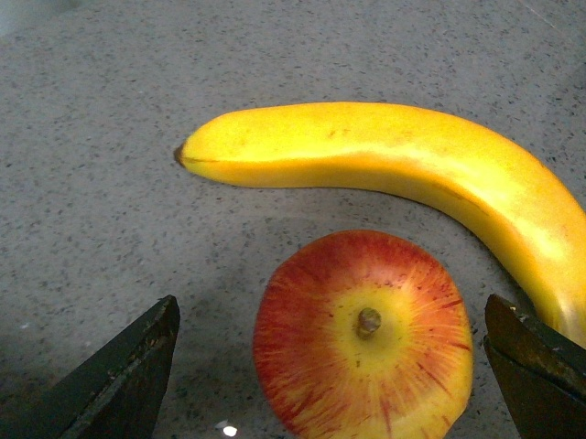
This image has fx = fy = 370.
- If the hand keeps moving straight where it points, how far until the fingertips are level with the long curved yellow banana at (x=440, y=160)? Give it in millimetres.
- 65 mm in the pointing direction.
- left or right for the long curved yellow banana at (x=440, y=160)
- right
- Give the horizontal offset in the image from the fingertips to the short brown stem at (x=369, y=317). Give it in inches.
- From here, 0.5 in to the right.
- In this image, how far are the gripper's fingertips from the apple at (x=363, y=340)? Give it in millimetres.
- Looks like 14 mm.
